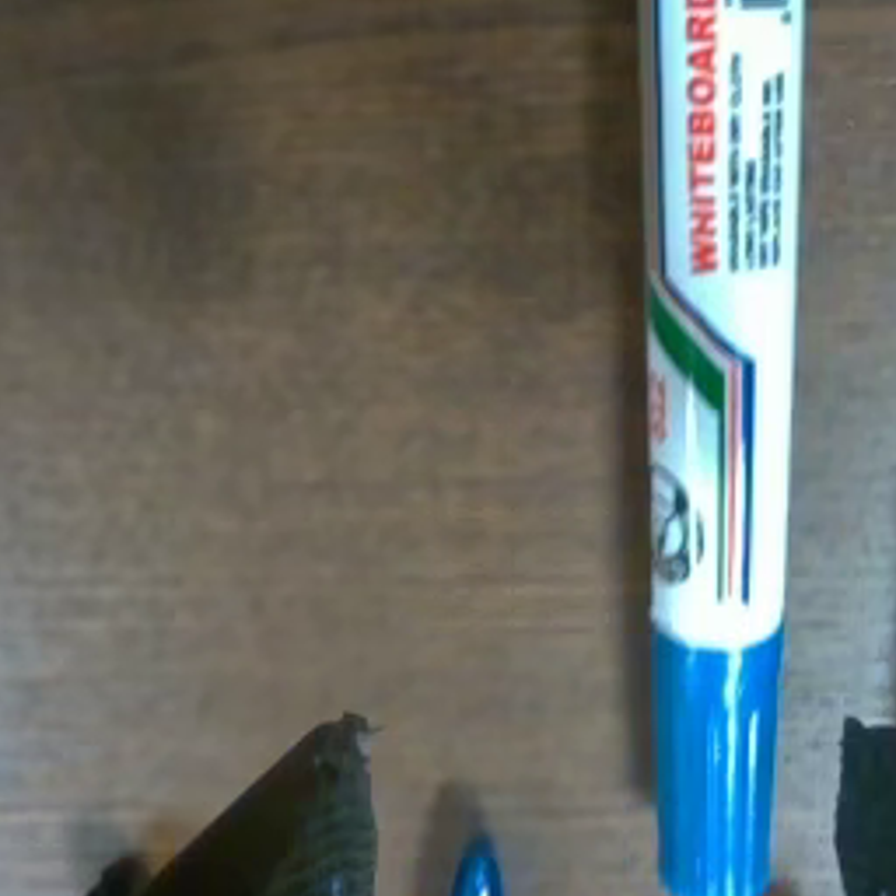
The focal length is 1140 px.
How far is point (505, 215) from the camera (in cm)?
12.4
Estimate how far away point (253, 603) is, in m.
0.143
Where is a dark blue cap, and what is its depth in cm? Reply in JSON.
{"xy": [712, 684], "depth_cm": 12.7}
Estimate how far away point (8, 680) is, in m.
0.149
